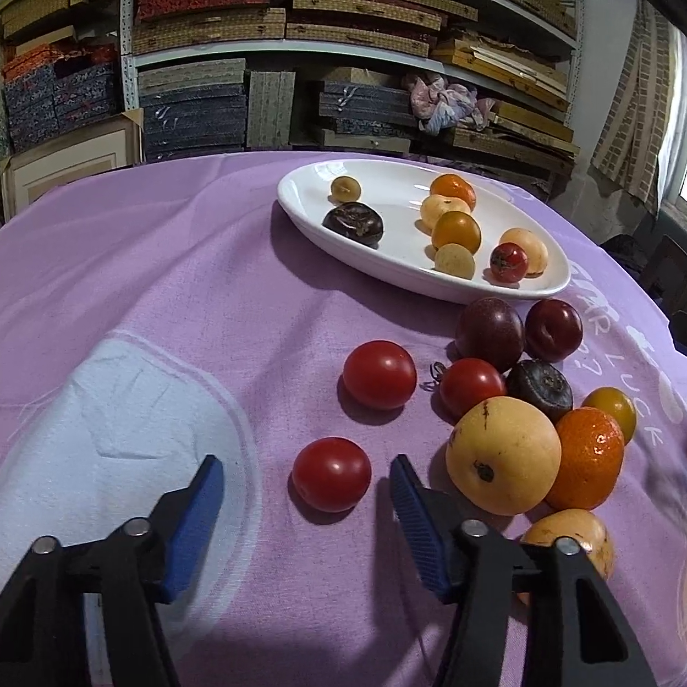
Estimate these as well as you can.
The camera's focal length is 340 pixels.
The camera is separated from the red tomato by 0.109 m.
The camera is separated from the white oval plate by 0.322 m.
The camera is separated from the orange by 0.096 m.
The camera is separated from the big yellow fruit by 0.100 m.
